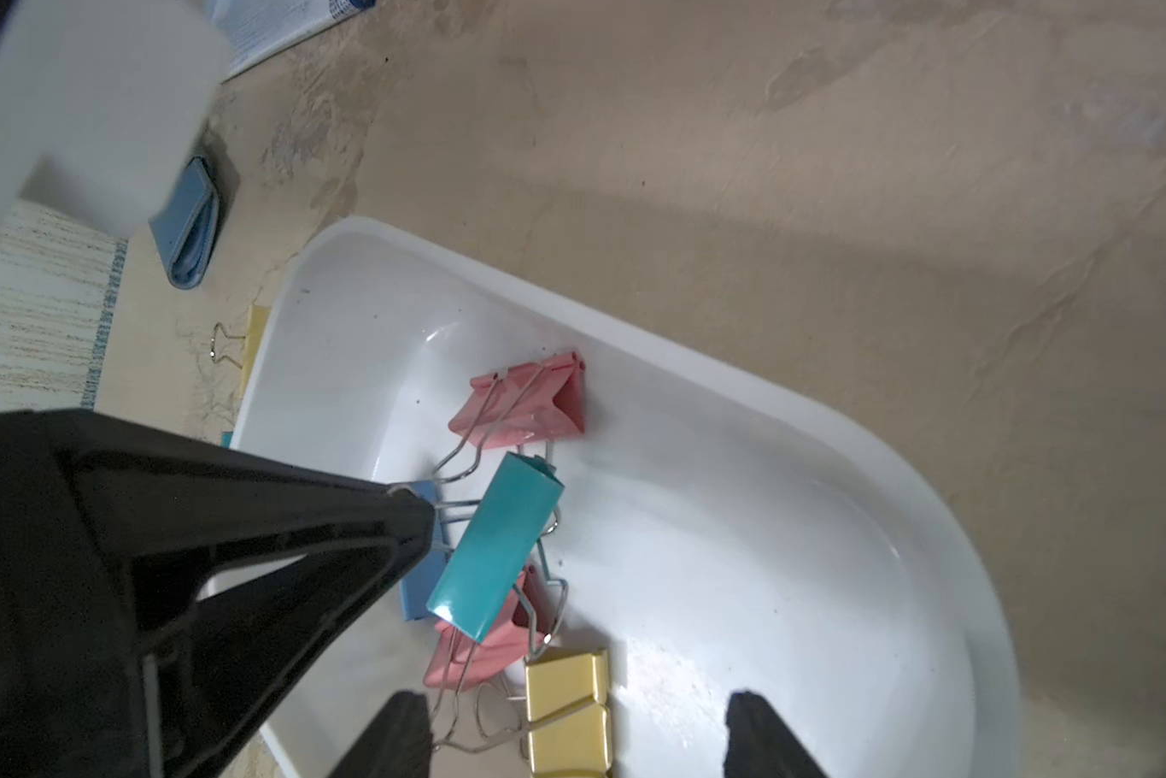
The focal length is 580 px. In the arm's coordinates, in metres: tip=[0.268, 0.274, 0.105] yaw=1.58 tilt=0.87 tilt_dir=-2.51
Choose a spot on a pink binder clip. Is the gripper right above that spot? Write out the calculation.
Pink binder clip: pixel (530, 409)
Spot straight below the gripper: (755, 644)
Error right in the image: about -0.068 m
Error up in the image: about 0.069 m
Image right, in the arm's axes = (cos(yaw), sin(yaw)) = (cos(1.58), sin(1.58)) = (-0.009, 1.000)
Image up, in the arm's axes = (-sin(yaw), cos(yaw)) = (-1.000, -0.009)
Move = error right * image right + error up * image up = -0.068 * (-0.009, 1.000) + 0.069 * (-1.000, -0.009) = (-0.068, -0.069) m
New position = tip + move = (0.268, 0.274) + (-0.068, -0.069) = (0.200, 0.205) m
Length of the move = sqrt((-0.068)^2 + (-0.069)^2) = 0.097 m
Lined up (within 0.02 m)? 0.097 >= 0.02, so no
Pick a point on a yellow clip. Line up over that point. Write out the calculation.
Yellow clip: pixel (571, 740)
Spot straight below the gripper: (755, 644)
Error right in the image: about -0.060 m
Error up in the image: about -0.033 m
Image right, in the arm's axes = (cos(yaw), sin(yaw)) = (cos(1.58), sin(1.58)) = (-0.009, 1.000)
Image up, in the arm's axes = (-sin(yaw), cos(yaw)) = (-1.000, -0.009)
Move = error right * image right + error up * image up = -0.060 * (-0.009, 1.000) + (-0.033) * (-1.000, -0.009) = (0.034, -0.060) m
New position = tip + move = (0.268, 0.274) + (0.034, -0.060) = (0.302, 0.214) m
Length of the move = sqrt(0.034^2 + (-0.060)^2) = 0.069 m
Lined up before moving (within 0.02 m)? 0.069 >= 0.02, so no
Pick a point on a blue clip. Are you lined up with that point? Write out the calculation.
Blue clip: pixel (525, 491)
Spot straight below the gripper: (755, 644)
Error right in the image: about -0.057 m
Error up in the image: about 0.041 m
Image right, in the arm's axes = (cos(yaw), sin(yaw)) = (cos(1.58), sin(1.58)) = (-0.009, 1.000)
Image up, in the arm's axes = (-sin(yaw), cos(yaw)) = (-1.000, -0.009)
Move = error right * image right + error up * image up = -0.057 * (-0.009, 1.000) + 0.041 * (-1.000, -0.009) = (-0.040, -0.057) m
New position = tip + move = (0.268, 0.274) + (-0.040, -0.057) = (0.228, 0.217) m
Length of the move = sqrt((-0.040)^2 + (-0.057)^2) = 0.070 m
Lined up (within 0.02 m)? 0.070 >= 0.02, so no
